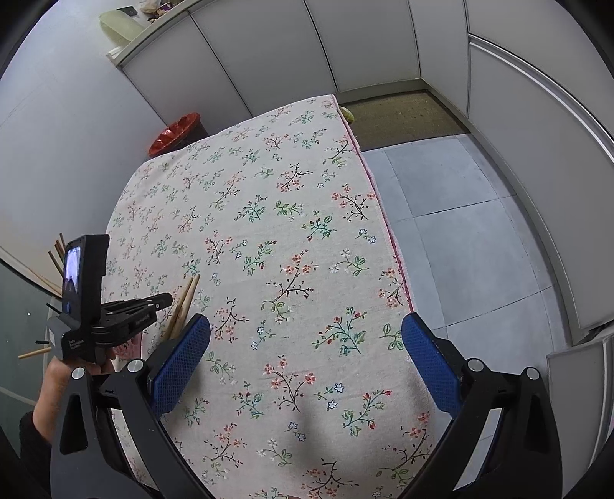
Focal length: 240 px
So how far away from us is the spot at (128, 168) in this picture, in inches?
26.3 in or so.
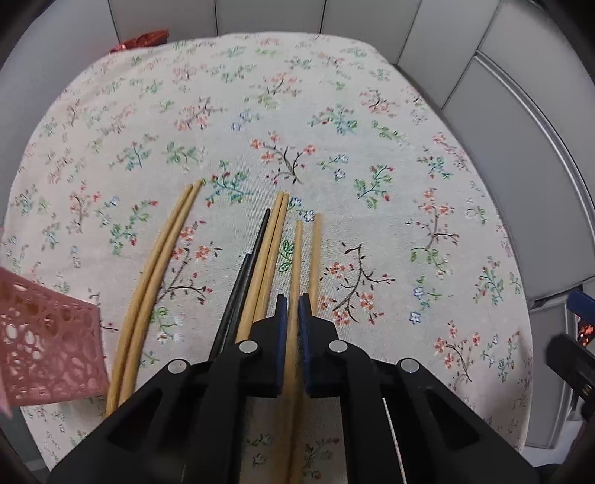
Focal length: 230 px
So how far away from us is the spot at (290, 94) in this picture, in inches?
8.1 in or so.
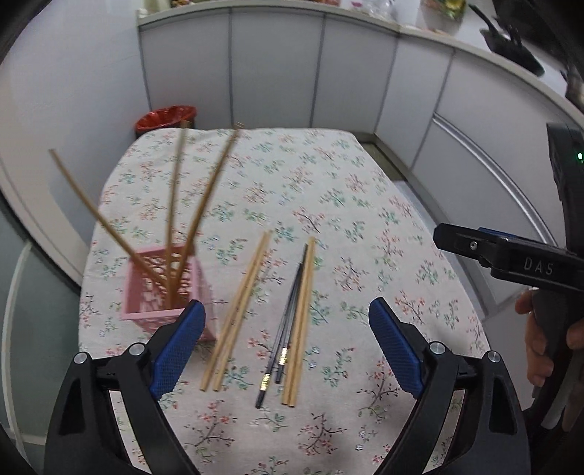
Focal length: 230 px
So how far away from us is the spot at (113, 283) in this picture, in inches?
10.1 in or so.
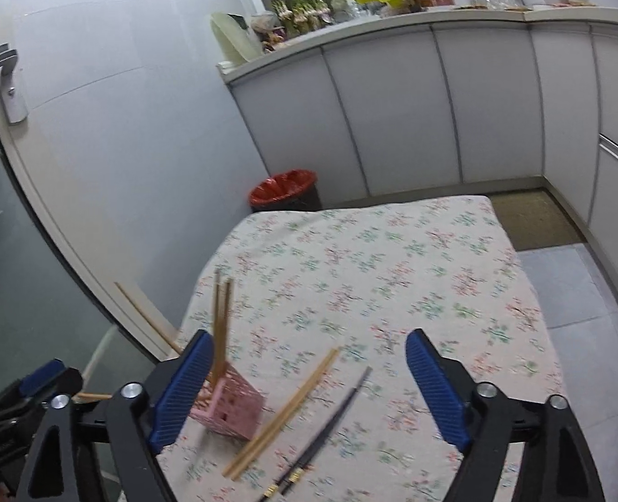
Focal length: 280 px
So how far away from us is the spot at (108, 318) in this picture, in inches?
14.9 in or so.
